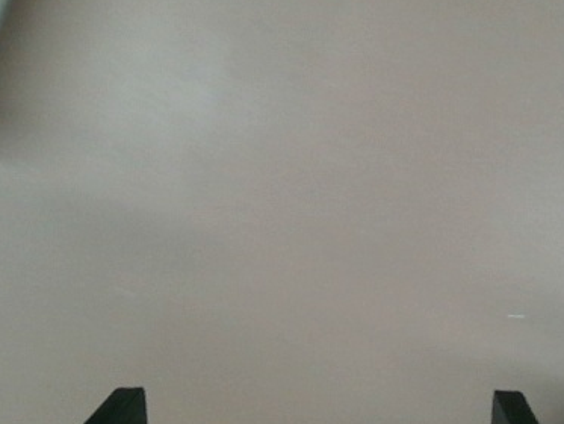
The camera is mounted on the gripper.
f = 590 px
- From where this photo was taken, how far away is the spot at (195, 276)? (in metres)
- roughly 0.524 m
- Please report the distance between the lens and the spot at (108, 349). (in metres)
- roughly 0.542 m
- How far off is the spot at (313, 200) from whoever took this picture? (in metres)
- roughly 0.504 m
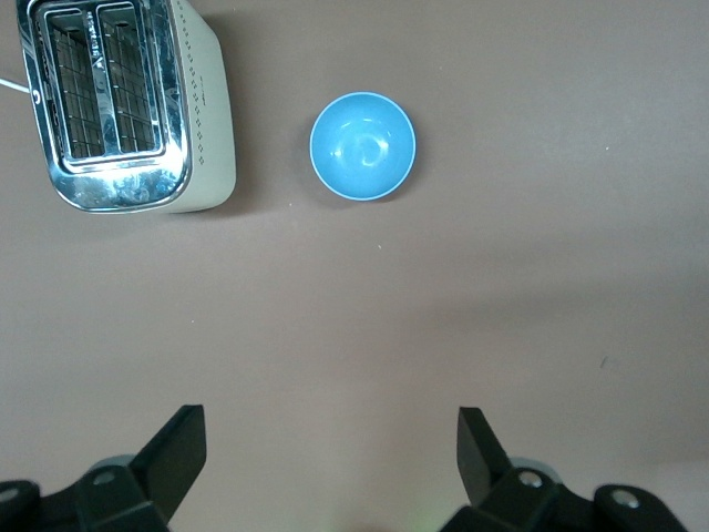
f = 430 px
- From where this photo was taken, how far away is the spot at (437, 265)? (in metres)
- roughly 0.614 m
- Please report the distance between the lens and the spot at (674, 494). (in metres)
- roughly 0.657 m
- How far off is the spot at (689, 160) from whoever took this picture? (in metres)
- roughly 0.585 m
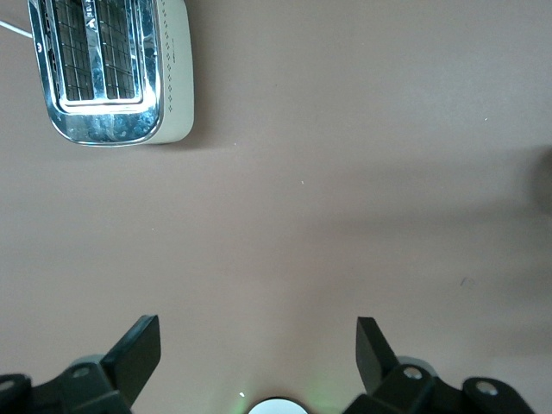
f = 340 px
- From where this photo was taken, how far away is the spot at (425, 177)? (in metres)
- roughly 0.606 m
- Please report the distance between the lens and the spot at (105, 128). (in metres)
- roughly 0.433 m
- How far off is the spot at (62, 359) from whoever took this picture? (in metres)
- roughly 0.703 m
